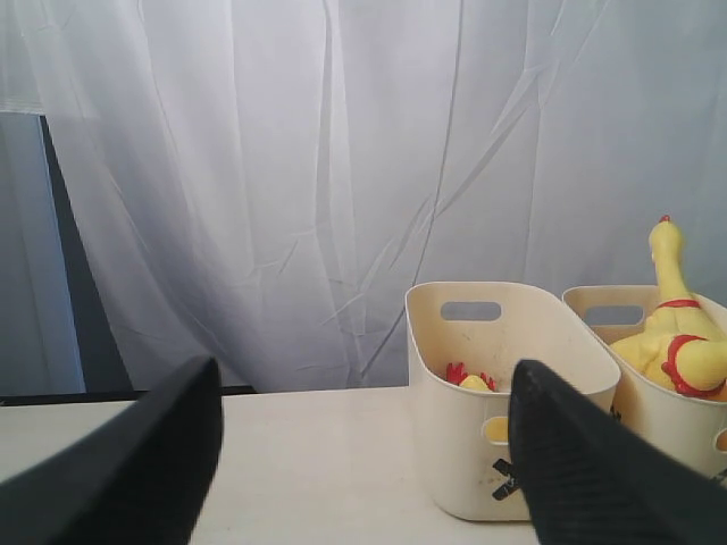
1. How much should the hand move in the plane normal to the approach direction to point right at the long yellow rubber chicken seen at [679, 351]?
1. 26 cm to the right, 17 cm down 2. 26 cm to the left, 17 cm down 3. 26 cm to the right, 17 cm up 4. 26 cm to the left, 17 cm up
1
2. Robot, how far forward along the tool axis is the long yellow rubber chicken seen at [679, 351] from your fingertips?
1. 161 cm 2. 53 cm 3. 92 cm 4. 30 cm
4
